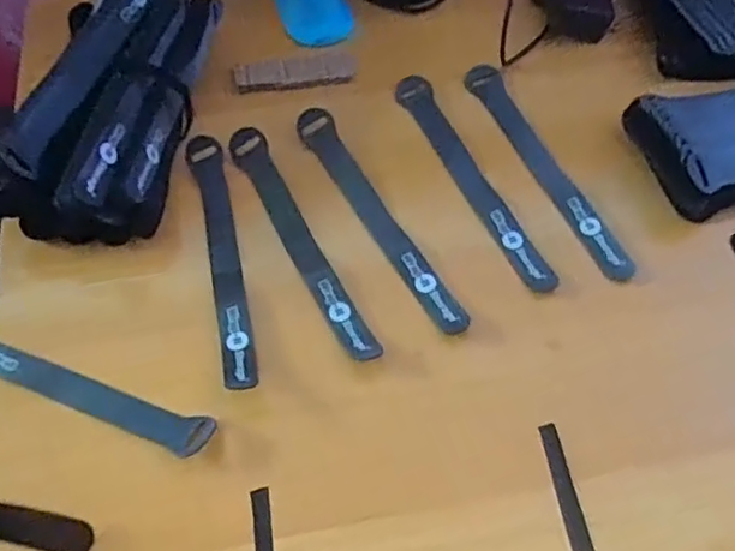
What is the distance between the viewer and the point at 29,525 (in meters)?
0.364

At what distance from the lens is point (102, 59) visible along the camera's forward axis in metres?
0.489

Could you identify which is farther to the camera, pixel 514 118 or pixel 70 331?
pixel 514 118

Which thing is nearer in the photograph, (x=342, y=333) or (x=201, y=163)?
(x=342, y=333)

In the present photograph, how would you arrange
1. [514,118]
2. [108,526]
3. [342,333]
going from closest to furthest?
1. [108,526]
2. [342,333]
3. [514,118]

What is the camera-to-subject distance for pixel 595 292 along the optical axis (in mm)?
453

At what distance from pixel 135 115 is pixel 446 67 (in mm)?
244

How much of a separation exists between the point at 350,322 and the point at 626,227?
0.199 metres

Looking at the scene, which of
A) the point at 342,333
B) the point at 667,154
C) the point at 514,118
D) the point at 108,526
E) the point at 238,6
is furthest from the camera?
the point at 238,6

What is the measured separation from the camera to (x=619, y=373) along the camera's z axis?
428mm

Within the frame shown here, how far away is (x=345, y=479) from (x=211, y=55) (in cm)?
36.8

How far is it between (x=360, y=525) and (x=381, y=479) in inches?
1.06

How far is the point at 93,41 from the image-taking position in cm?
49.4

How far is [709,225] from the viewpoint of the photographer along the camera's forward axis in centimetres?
46.9

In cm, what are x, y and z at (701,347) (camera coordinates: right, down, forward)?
(20.1, 4.3, 43.2)

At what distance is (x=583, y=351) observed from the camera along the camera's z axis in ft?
1.429

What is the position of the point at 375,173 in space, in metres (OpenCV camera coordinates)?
(0.006, -0.072, 0.506)

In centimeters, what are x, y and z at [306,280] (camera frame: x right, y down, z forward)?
(-3.9, 0.3, 46.1)

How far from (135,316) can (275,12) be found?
1.078ft

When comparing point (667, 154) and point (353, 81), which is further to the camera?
point (353, 81)

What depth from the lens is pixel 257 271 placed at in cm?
46.7

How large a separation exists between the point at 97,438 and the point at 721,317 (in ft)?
1.231

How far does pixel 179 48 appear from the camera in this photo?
0.532 m
